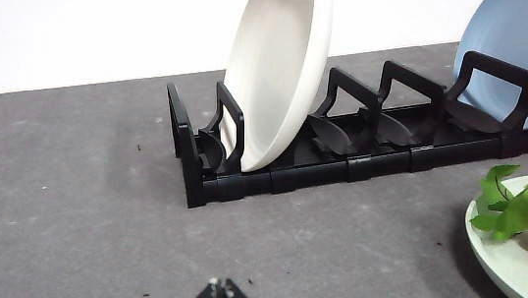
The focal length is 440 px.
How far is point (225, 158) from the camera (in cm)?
42.8
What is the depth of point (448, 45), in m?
0.794
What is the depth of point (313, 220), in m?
0.368
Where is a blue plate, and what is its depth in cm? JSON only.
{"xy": [496, 31], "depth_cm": 50.4}
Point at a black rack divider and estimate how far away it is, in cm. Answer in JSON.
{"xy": [367, 144], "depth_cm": 41.8}
